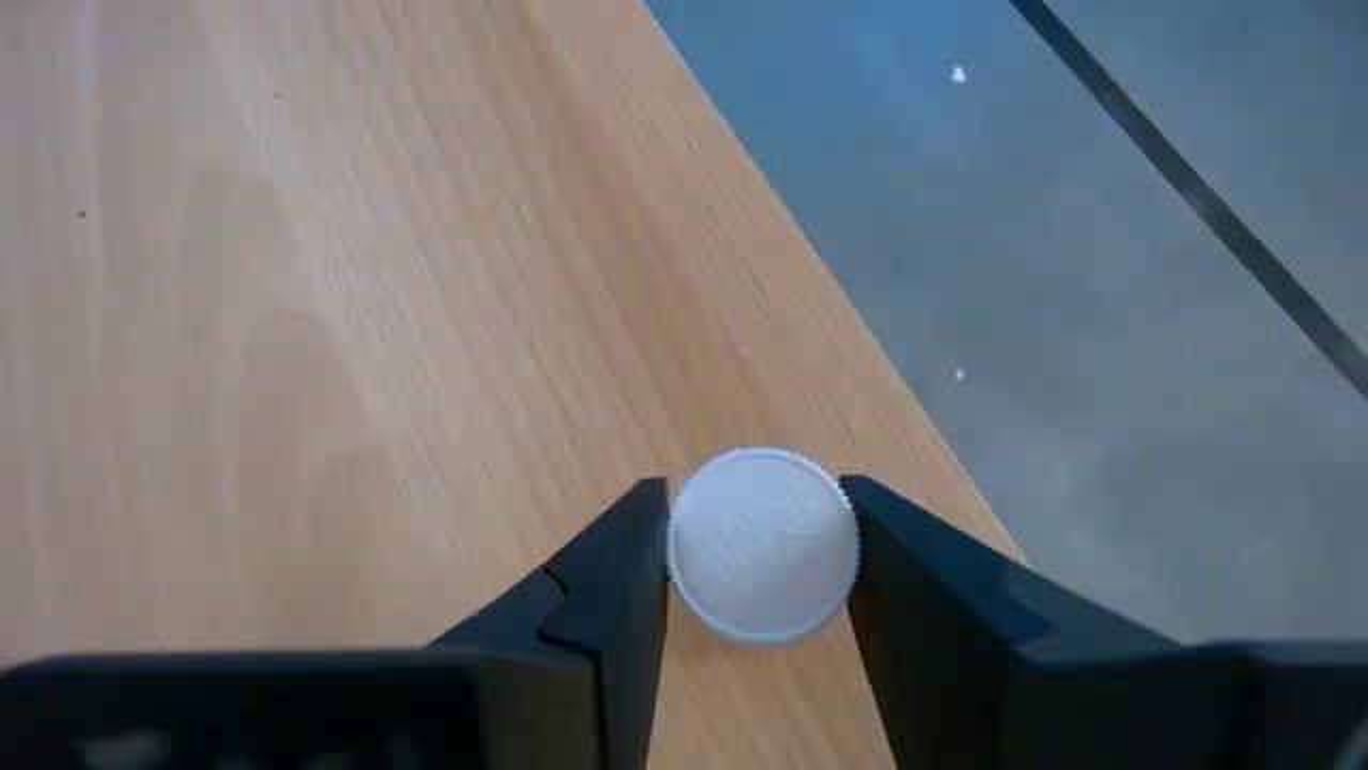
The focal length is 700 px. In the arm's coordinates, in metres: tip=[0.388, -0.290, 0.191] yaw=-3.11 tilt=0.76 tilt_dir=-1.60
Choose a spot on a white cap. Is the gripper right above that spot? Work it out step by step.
White cap: at (762, 544)
Where the gripper would land: (763, 504)
Gap right in the image ≈ -0.002 m
Gap up in the image ≈ -0.009 m
Image right, in the arm's axes = (cos(yaw), sin(yaw)) = (cos(-3.11), sin(-3.11)) = (-1.000, -0.032)
Image up, in the arm's axes = (-sin(yaw), cos(yaw)) = (0.032, -1.000)
Move = gap right * image right + gap up * image up = -0.002 * (-1.000, -0.032) + (-0.009) * (0.032, -1.000) = (0.002, 0.009) m
Target = tip + move = (0.388, -0.290) + (0.002, 0.009) = (0.390, -0.281) m
Distance to move = sqrt(0.002^2 + 0.009^2) = 0.009 m
Lined up (within 0.02 m)? 0.009 < 0.02, so yes
